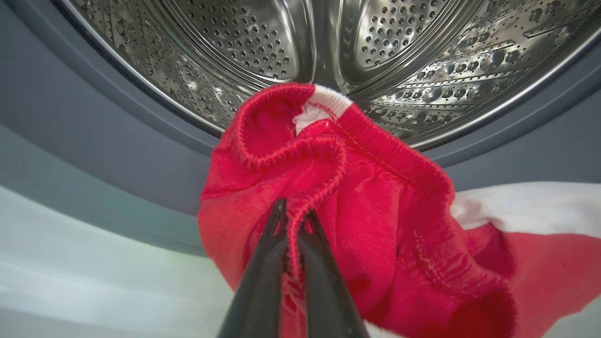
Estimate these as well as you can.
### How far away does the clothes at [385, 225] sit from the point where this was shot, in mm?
roughly 102 mm

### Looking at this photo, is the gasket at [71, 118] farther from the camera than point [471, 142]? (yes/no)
no

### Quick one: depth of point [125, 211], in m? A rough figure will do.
roughly 0.10 m

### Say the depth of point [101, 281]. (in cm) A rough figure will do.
roughly 14 cm

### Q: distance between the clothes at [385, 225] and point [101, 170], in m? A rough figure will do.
roughly 0.12 m

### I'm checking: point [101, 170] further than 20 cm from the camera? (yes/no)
no

